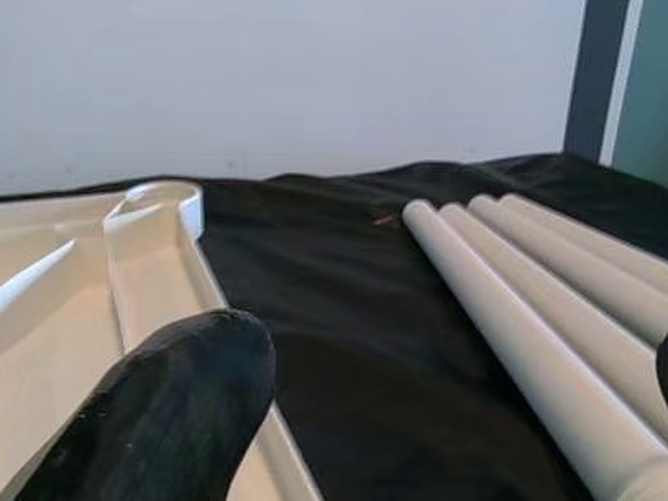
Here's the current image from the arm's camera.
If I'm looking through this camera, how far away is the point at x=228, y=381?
8.3 centimeters.
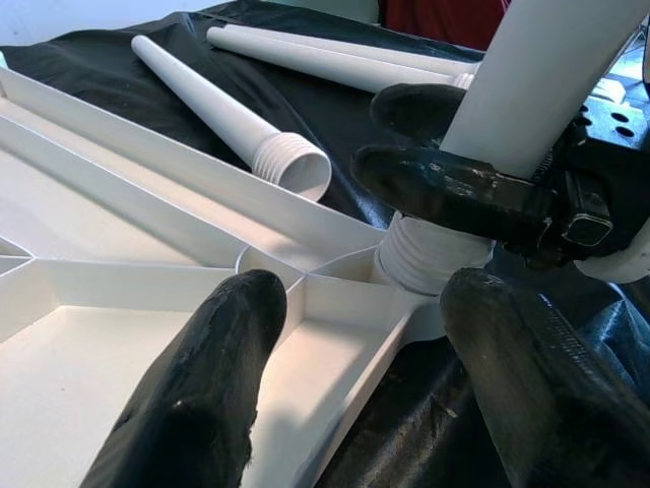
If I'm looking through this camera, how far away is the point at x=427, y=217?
14.4 centimeters.
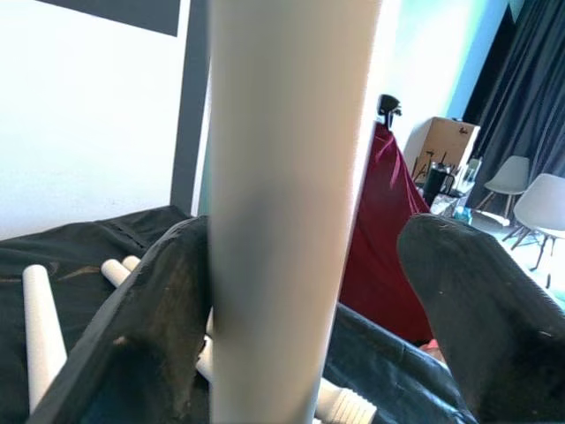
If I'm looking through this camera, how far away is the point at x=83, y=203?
72.9 centimeters.
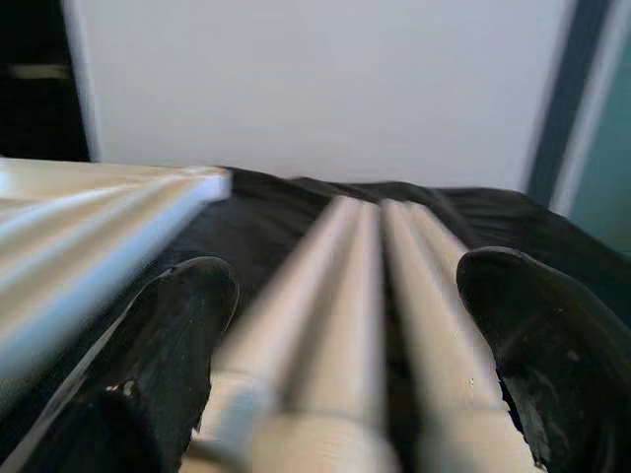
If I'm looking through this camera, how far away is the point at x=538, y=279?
7.3 centimeters.
